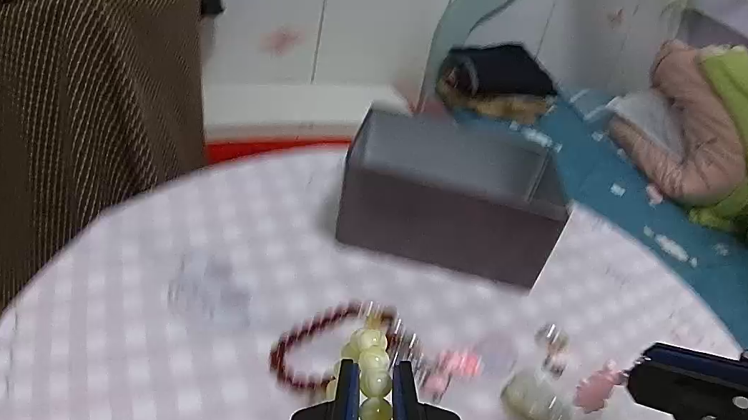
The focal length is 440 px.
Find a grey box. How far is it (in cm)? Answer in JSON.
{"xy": [439, 192], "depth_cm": 25.5}
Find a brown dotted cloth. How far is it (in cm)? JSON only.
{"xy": [34, 102], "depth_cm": 43.8}
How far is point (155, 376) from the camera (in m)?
0.202
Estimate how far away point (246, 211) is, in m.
0.307
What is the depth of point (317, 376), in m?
0.222
